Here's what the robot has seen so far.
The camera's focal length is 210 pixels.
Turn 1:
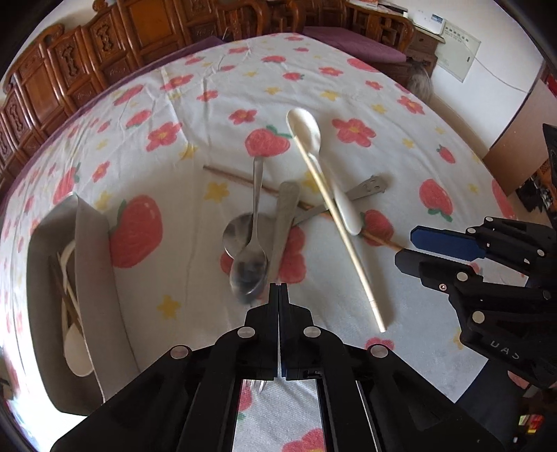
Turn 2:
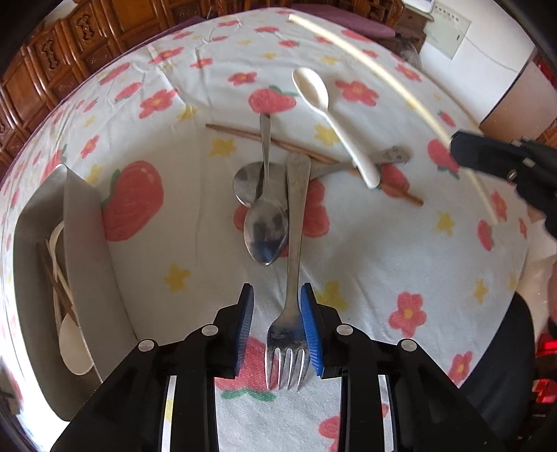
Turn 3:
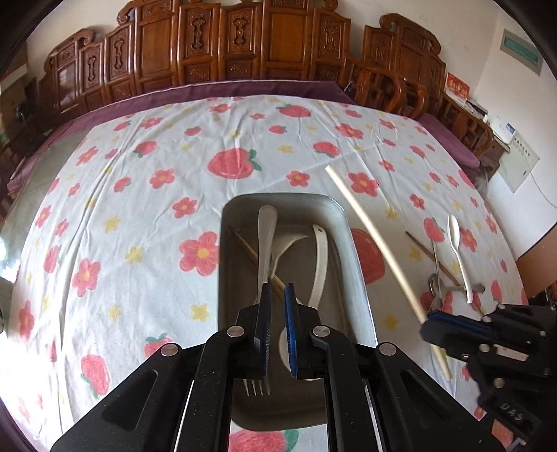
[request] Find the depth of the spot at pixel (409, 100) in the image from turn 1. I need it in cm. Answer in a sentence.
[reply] Seen from the camera, the spot at pixel (409, 100) in the image from turn 1 lies at a depth of 26.8 centimeters.
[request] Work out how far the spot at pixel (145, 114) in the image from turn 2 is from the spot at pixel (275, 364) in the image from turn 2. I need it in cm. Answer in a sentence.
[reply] A string stretched from the spot at pixel (145, 114) in the image from turn 2 to the spot at pixel (275, 364) in the image from turn 2 would measure 28.2 centimeters.
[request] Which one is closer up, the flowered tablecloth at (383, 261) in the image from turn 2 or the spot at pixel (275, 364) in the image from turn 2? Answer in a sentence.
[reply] Of the flowered tablecloth at (383, 261) in the image from turn 2 and the spot at pixel (275, 364) in the image from turn 2, nearest the camera position is the spot at pixel (275, 364) in the image from turn 2.
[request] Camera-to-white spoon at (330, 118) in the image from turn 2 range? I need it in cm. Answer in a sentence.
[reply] The picture puts the white spoon at (330, 118) in the image from turn 2 at a depth of 17.9 centimeters.
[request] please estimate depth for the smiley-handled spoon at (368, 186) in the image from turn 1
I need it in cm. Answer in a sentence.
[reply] Seen from the camera, the smiley-handled spoon at (368, 186) in the image from turn 1 lies at a depth of 19.0 centimeters.
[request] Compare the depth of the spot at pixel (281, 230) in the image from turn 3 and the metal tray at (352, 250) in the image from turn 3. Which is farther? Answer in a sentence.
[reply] Ranking the spot at pixel (281, 230) in the image from turn 3 and the metal tray at (352, 250) in the image from turn 3 by depth, the farther comes out as the spot at pixel (281, 230) in the image from turn 3.
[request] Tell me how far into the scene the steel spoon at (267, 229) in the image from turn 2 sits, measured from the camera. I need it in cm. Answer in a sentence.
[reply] From the lens, the steel spoon at (267, 229) in the image from turn 2 is about 13.4 centimeters away.
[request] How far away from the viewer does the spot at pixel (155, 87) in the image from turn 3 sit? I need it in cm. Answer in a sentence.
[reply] The distance from the camera to the spot at pixel (155, 87) in the image from turn 3 comes out to 81.5 centimeters.
